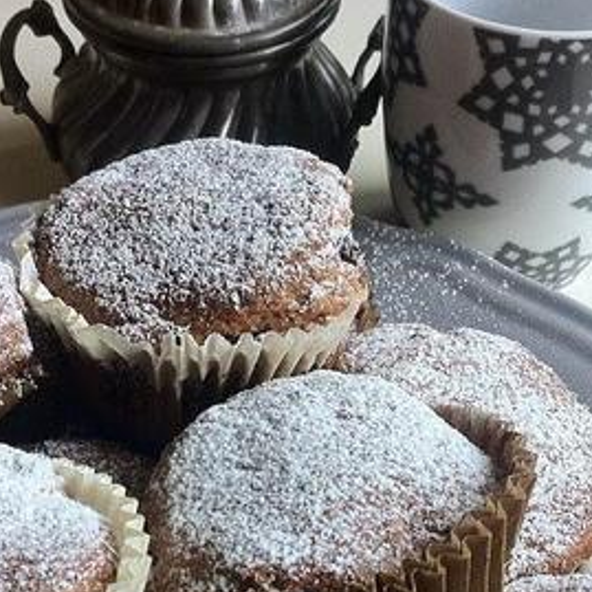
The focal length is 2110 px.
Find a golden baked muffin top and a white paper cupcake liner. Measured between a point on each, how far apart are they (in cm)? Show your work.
Golden baked muffin top: pixel (205, 240), depth ≈ 43.5 cm
White paper cupcake liner: pixel (172, 362), depth ≈ 42.9 cm
Difference across the image ≈ 2.6 cm
Depth difference = 43.5 − 42.9 = 0.6 cm
Total distance = √(difference across the image² + depth difference²) = √(2.6² + 0.6²) = 2.7 cm
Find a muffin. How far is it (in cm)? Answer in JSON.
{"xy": [333, 571], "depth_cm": 37.1}
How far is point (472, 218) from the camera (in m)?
0.531
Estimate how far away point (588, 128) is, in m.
0.501
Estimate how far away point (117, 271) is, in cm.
43.5
